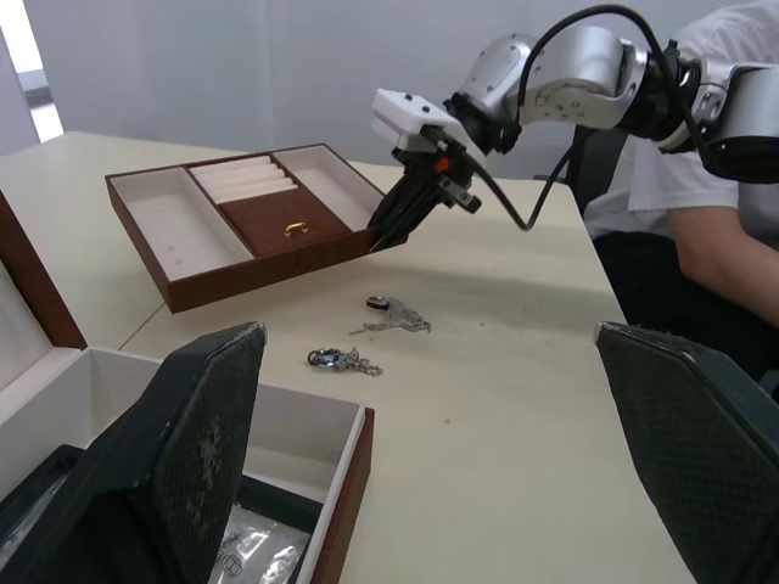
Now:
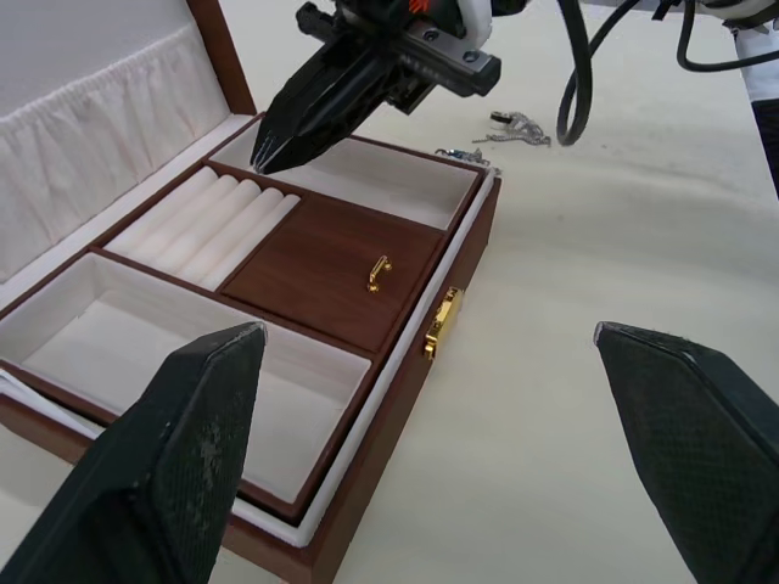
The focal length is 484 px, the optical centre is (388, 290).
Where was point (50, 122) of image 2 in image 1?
out of view
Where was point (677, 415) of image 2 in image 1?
on the gripper
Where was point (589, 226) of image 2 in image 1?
[479, 431]
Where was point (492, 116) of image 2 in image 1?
[368, 303]
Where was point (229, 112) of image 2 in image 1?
[50, 345]
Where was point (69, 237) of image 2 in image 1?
out of view
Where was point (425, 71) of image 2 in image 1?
moved
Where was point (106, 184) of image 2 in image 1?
out of view
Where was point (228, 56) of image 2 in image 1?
[45, 287]
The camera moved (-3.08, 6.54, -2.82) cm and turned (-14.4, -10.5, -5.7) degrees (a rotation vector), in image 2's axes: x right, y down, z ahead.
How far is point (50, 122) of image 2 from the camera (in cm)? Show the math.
Match in image 1: out of view, so can't triangulate
Depth ≈ 23.2 cm
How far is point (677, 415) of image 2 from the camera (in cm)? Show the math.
Match in image 1: it moves with the camera, so can't triangulate
Depth ≈ 7.3 cm
